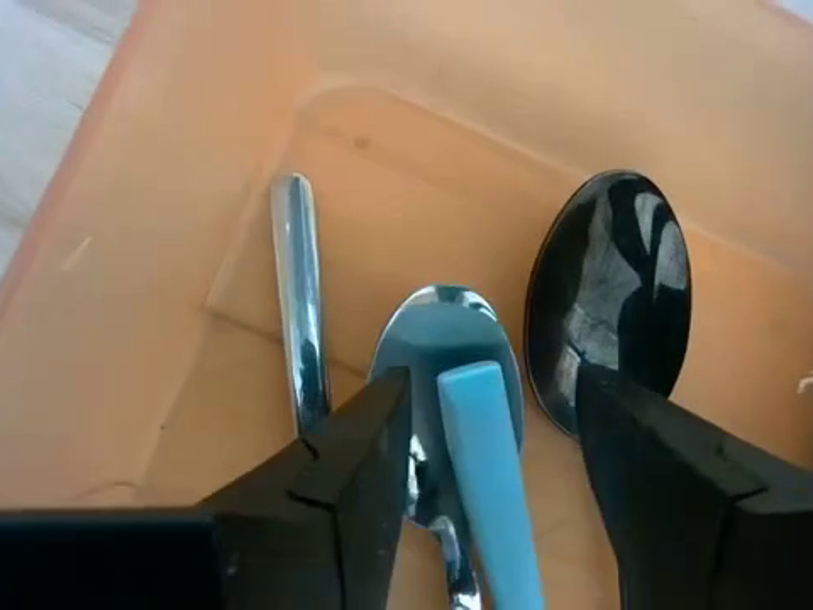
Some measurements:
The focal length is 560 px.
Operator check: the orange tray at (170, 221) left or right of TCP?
Left
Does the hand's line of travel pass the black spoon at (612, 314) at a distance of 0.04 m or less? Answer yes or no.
Yes
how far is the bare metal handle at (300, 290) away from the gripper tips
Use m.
0.057 m
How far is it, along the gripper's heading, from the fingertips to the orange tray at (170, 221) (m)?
0.035 m
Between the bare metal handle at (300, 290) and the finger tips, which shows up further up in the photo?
The bare metal handle at (300, 290)
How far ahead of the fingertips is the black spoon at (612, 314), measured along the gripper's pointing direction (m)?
0.028 m
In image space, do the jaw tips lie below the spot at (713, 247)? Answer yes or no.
Yes
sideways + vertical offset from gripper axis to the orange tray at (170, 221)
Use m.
0.078 m to the left, 0.028 m up
